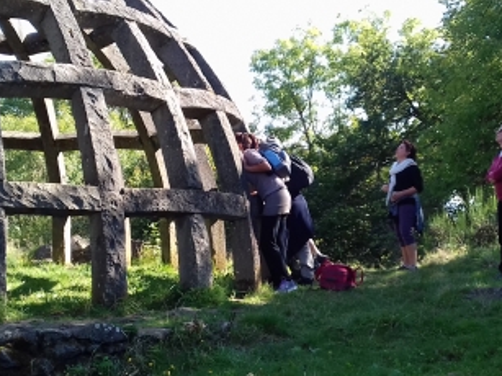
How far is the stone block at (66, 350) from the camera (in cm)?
637.1
